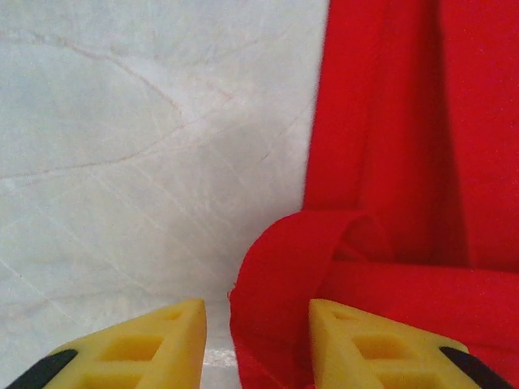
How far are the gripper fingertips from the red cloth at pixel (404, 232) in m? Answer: 0.057 meters
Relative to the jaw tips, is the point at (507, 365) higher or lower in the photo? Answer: lower
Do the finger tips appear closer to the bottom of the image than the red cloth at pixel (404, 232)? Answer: yes
